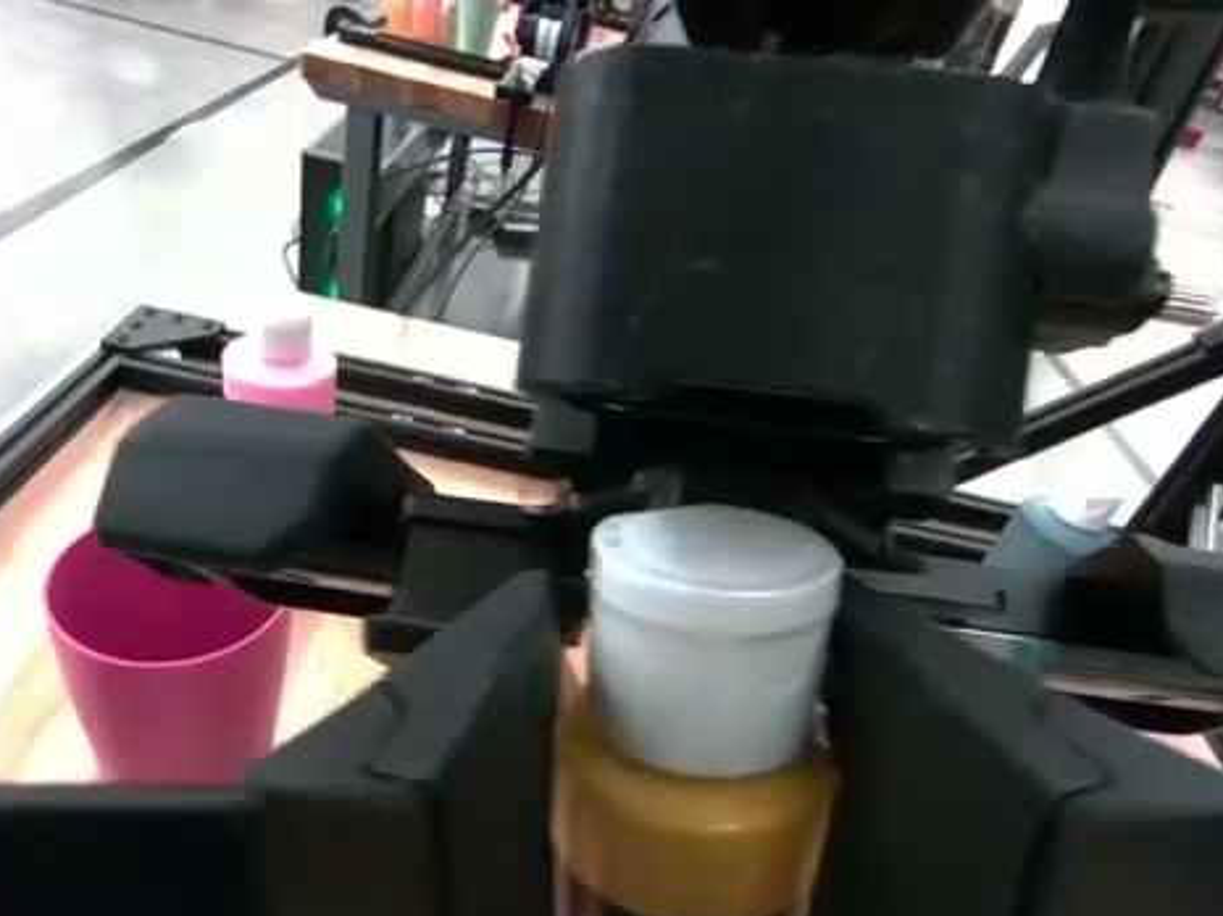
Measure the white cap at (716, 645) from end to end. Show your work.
True span ≈ 3.1 cm
Edge pixels: (716, 506), (716, 775)
Apparent span = 775 − 506 = 269 px
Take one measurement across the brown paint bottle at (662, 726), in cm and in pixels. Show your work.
True span ≈ 2.9 cm
Edge pixels: (558, 724), (810, 730)
Apparent span = √((810 − 558)² + (730 − 724)²) = 252 px
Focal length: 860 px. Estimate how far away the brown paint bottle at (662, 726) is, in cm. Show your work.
Depth = focal length × true span ÷ apparent span = 860 × 2.9 ÷ 252 = 9.9 cm
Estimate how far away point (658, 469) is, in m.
0.124
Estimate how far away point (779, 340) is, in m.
0.079
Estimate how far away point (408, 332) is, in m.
0.698
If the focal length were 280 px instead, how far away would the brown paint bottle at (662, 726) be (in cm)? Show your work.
Depth = focal length × true span ÷ apparent span = 280 × 2.9 ÷ 252 = 3.2 cm
